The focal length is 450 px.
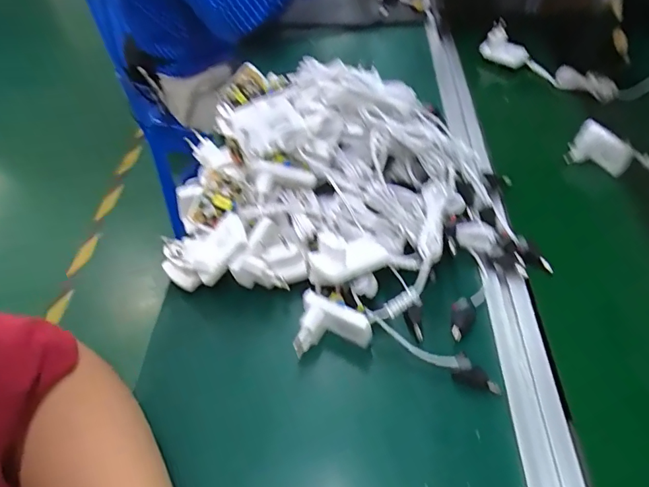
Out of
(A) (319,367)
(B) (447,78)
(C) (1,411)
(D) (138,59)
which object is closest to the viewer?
(C) (1,411)

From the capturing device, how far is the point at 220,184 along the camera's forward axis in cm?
43.9

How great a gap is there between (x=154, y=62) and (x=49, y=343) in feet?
2.909

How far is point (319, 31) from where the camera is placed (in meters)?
0.776

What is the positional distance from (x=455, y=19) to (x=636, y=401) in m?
0.627

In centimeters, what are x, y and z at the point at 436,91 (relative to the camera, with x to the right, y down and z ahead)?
(16.3, -22.2, 65.4)

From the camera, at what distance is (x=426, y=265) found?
1.258 ft

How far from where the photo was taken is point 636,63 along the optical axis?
0.757 metres

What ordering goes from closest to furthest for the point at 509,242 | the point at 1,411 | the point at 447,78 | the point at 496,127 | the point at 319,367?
the point at 1,411 → the point at 319,367 → the point at 509,242 → the point at 447,78 → the point at 496,127

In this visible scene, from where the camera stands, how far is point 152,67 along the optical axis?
1.036 metres

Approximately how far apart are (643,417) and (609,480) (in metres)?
0.069

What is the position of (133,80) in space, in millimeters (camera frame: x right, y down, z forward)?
(-448, -381, 1087)

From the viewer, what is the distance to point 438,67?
677 mm

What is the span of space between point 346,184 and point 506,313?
0.615 ft

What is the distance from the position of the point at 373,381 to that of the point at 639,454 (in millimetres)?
273

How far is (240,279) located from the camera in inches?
15.97

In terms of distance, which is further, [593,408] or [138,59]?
[138,59]

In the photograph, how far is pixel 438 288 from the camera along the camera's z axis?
41.8 centimetres

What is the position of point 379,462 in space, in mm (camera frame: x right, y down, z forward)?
(42, 168, 350)

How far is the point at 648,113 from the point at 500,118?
208mm

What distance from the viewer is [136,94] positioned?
113.9 cm

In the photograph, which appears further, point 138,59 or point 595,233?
point 138,59

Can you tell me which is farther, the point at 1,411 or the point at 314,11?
the point at 314,11
